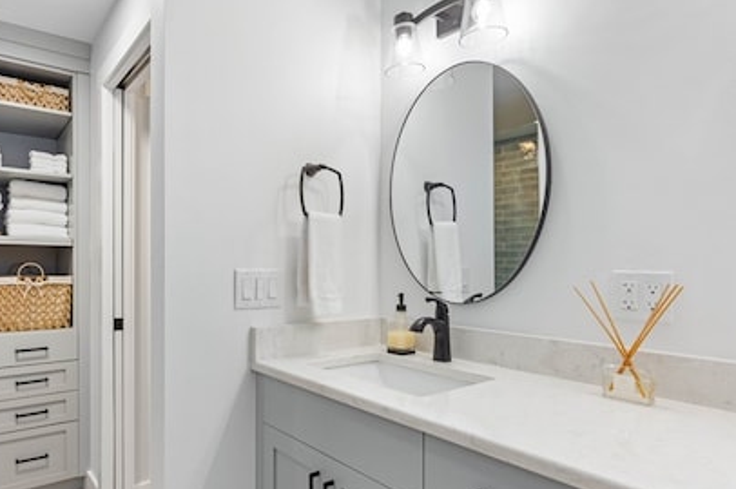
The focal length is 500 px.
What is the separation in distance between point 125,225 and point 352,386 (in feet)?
4.73

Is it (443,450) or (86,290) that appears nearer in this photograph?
(443,450)

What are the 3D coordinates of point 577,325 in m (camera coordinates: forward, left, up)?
(1.45, -0.54, -0.22)

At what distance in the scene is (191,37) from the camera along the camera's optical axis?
140 centimetres

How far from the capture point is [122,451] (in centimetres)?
213

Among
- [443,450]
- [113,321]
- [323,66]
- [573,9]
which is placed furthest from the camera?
[113,321]

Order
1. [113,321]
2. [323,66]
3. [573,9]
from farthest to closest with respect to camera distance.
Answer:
1. [113,321]
2. [323,66]
3. [573,9]

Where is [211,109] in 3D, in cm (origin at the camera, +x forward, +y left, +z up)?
(144, 47, 40)

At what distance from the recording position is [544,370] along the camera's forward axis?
4.85ft

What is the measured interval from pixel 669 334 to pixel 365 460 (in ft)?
2.53

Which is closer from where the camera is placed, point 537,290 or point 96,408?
point 537,290

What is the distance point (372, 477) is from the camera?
118 cm

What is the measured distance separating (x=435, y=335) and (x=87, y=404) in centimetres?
182

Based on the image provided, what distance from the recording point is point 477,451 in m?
0.97

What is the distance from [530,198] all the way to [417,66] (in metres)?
0.64

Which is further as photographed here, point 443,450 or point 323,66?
point 323,66

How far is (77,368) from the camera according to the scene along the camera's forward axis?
2.28 meters

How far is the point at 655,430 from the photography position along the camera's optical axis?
1.05m

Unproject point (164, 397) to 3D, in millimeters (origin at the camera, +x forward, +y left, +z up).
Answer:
(1349, 579, -433)

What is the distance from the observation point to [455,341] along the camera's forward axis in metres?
1.69

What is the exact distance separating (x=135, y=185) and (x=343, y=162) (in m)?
1.07

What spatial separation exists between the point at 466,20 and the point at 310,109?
1.79 feet

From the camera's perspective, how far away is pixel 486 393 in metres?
1.27
